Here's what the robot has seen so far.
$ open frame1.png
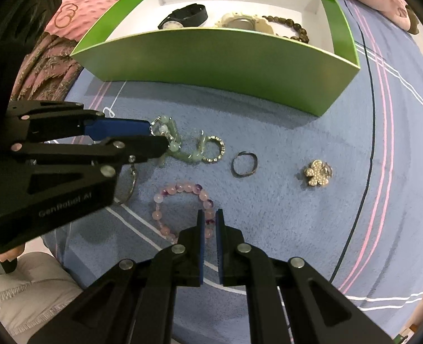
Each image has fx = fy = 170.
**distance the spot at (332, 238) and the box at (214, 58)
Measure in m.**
0.173 m

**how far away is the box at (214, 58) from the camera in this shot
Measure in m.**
0.107 m

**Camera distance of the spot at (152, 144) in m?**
0.116 m

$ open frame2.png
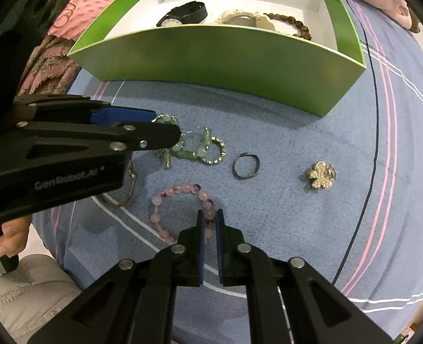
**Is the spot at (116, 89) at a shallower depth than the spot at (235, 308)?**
no

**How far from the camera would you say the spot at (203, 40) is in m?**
0.086 m

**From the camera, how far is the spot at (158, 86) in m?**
0.159 m

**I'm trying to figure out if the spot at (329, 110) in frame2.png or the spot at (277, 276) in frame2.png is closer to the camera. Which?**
the spot at (277, 276) in frame2.png

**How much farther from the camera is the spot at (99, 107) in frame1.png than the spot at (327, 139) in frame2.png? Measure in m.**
0.059 m

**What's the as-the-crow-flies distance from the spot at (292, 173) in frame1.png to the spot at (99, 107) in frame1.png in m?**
0.234 m

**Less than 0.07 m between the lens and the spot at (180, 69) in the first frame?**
no

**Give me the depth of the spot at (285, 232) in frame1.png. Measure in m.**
0.124 m

